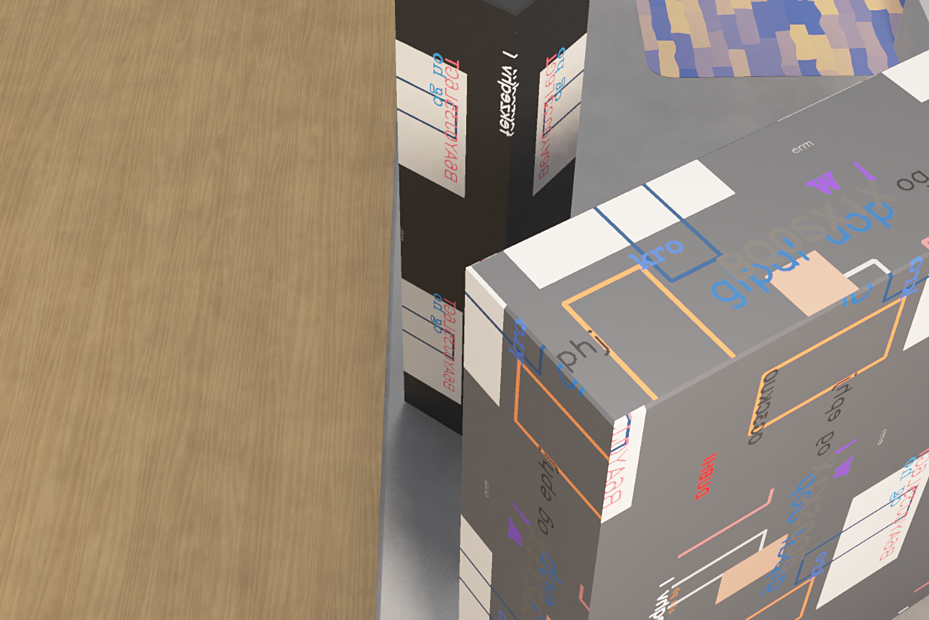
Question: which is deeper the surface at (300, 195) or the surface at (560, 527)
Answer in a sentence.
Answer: I'd go with the surface at (300, 195).

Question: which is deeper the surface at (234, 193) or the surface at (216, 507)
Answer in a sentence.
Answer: I'd go with the surface at (234, 193).

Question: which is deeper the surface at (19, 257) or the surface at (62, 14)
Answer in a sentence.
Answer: I'd go with the surface at (62, 14).

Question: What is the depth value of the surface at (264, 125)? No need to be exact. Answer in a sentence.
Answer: It's about 216cm away.

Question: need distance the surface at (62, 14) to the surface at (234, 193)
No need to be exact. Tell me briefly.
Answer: 49cm

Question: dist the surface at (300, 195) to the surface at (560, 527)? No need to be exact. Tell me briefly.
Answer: Roughly 171cm.

